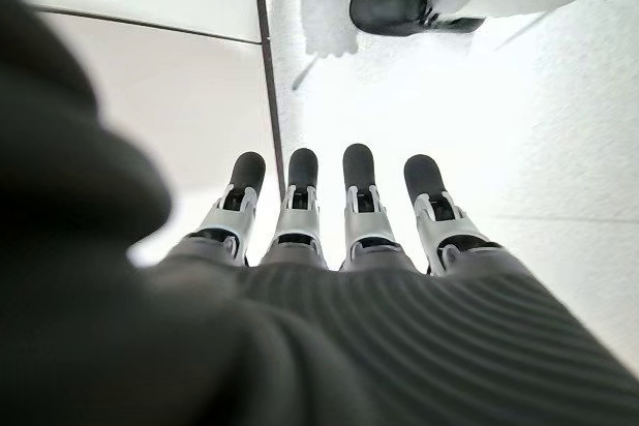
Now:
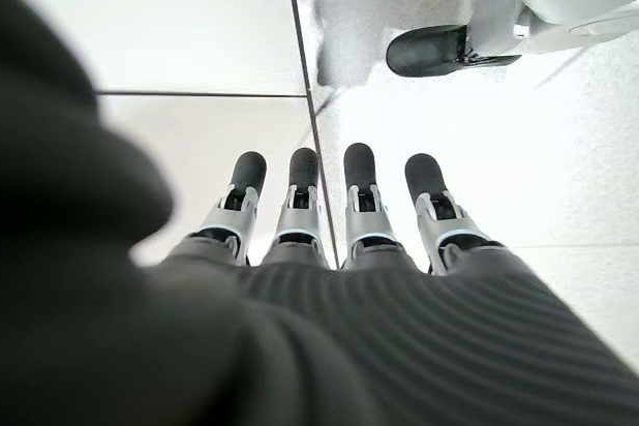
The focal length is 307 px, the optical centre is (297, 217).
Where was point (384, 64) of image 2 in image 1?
[347, 17]
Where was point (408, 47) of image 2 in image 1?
[373, 0]
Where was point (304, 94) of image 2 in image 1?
[259, 41]
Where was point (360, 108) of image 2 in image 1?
[321, 62]
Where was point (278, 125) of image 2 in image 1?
[229, 72]
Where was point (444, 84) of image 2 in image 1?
[405, 46]
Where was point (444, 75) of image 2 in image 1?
[405, 37]
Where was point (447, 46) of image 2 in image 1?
[409, 5]
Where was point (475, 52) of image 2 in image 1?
[434, 12]
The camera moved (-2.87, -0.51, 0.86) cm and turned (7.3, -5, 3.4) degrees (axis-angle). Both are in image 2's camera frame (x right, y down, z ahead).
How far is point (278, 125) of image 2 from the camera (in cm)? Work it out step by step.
Match in image 1: (229, 72)
Lens distortion: small
With the camera's turn undone = (229, 72) rotated by (-7.3, 5, -3.4) degrees = (252, 122)
Shift in x = 252 − 278 = -26 px
Pixels from centre = 252 − 297 = -45 px
Depth = (focal length × move right − pixels from centre × move ahead) ÷ shift = (307 × (-2.87) − (-45) × 0.86) ÷ (-26) = (-881.09 − (-38.7)) ÷ (-26) = -842.39 ÷ (-26) = 32.4 cm
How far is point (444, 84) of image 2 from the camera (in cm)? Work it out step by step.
Match in image 1: (405, 46)
Lens distortion: small
With the camera's turn undone = (405, 46) rotated by (-7.3, 5, -3.4) degrees = (419, 83)
Shift in x = 419 − 444 = -25 px
Pixels from centre = 419 − 297 = 122 px
Depth = (focal length × move right − pixels from centre × move ahead) ÷ shift = (307 × (-2.87) − 122 × 0.86) ÷ (-25) = (-881.09 − 104.92) ÷ (-25) = -986.01 ÷ (-25) = 39.4 cm
